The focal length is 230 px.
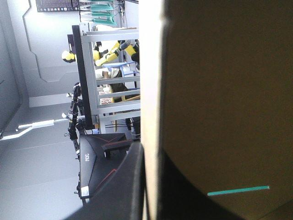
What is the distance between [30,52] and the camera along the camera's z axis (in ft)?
16.240

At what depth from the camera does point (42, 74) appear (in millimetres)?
5186

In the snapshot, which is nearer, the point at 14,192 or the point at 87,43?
the point at 87,43

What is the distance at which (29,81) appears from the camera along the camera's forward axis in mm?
5238

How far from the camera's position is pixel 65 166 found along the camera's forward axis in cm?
391.0

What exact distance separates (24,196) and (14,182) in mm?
350

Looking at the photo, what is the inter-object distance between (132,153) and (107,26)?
3708 mm

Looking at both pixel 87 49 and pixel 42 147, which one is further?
pixel 42 147

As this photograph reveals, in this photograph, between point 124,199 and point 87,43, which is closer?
point 124,199

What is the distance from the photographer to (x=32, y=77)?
17.096 ft

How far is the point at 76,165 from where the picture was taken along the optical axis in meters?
3.933

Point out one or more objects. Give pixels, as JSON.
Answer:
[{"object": "board", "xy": [219, 92]}]

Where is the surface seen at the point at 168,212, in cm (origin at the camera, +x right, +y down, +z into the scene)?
(0.6, 3.0, 6.1)

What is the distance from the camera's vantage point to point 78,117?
2.213 m

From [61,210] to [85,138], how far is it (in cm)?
161.6

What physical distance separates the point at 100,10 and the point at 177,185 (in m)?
3.685

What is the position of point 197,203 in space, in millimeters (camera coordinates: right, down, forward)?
(15, 30, 65)

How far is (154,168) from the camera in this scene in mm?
88
